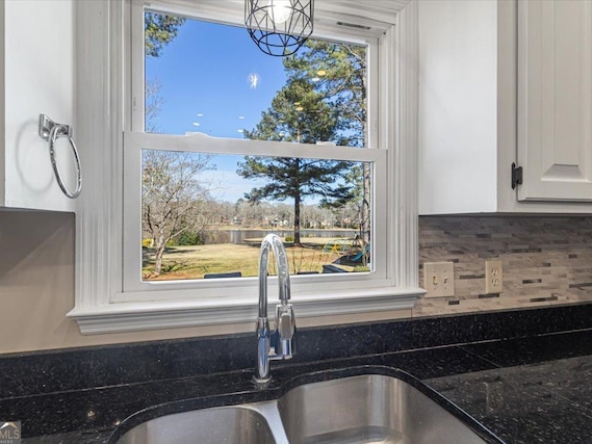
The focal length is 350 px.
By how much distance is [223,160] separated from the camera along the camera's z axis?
1096 millimetres

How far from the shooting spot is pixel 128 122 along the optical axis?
1006 mm

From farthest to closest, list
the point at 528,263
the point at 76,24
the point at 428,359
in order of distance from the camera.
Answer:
the point at 528,263
the point at 428,359
the point at 76,24

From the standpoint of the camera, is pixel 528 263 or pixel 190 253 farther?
pixel 528 263

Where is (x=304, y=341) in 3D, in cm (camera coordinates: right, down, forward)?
(2, 37, 107)

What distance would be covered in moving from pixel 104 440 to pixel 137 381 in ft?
0.83

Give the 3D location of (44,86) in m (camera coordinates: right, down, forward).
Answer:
(-0.51, -0.28, 0.70)

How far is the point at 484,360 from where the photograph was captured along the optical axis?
1.11m

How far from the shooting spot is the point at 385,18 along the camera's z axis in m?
1.19

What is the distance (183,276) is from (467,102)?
98cm

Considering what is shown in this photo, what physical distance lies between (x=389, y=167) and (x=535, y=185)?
42cm

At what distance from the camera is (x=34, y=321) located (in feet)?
2.90

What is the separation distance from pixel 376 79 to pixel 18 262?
1213 millimetres

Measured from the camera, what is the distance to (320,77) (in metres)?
1.21

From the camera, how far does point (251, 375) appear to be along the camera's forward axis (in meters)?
0.98

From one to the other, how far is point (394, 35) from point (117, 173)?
100 cm

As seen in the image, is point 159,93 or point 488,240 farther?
point 488,240

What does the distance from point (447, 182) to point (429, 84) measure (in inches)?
13.5

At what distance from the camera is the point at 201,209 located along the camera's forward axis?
1084 mm

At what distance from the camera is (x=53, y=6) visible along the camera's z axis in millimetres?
757

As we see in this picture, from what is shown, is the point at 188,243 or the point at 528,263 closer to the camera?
the point at 188,243

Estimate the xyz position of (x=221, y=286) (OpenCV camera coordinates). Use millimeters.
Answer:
(-231, 198, 1069)

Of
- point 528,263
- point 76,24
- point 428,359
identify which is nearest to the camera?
point 76,24
